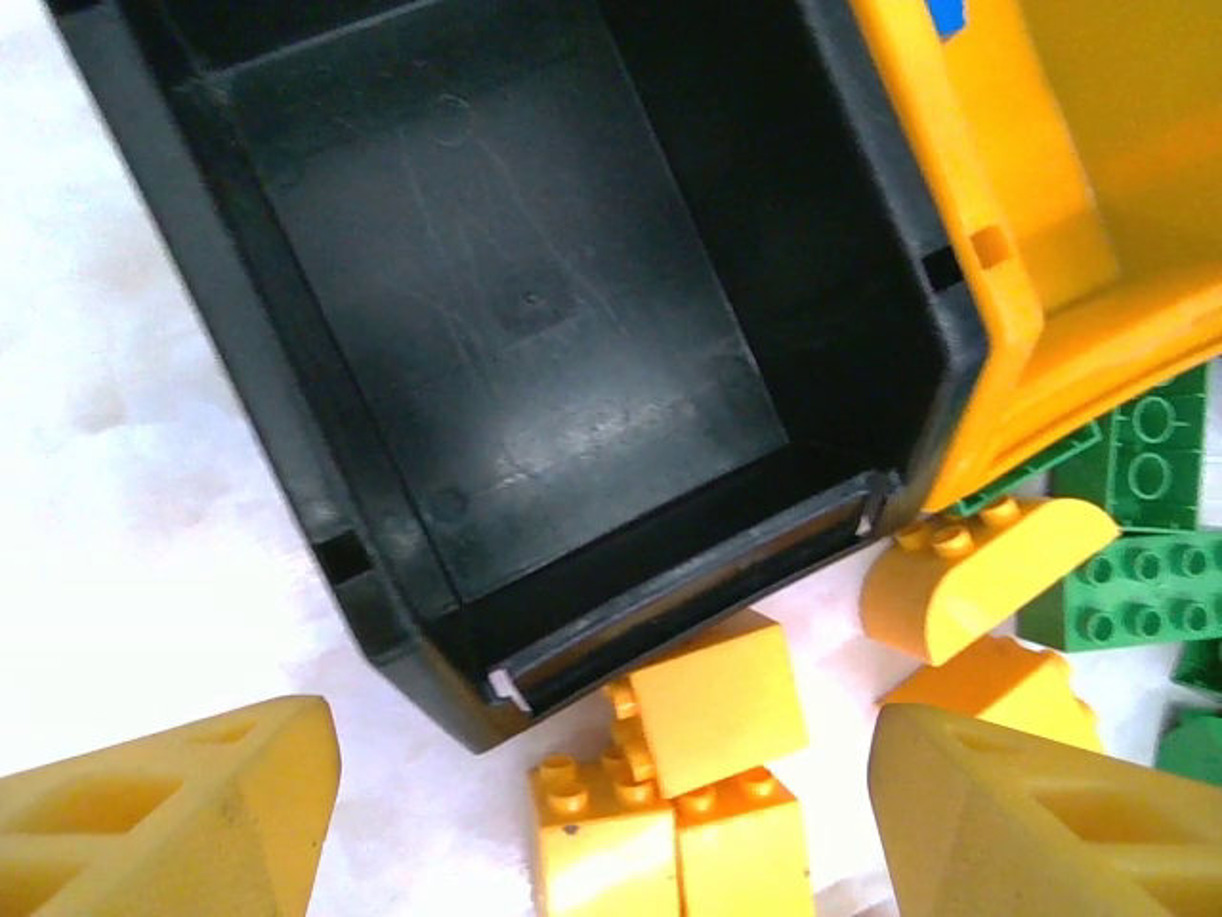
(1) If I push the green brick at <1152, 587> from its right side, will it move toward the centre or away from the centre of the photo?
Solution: Toward the centre.
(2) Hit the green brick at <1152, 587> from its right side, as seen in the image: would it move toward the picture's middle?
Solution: Yes.
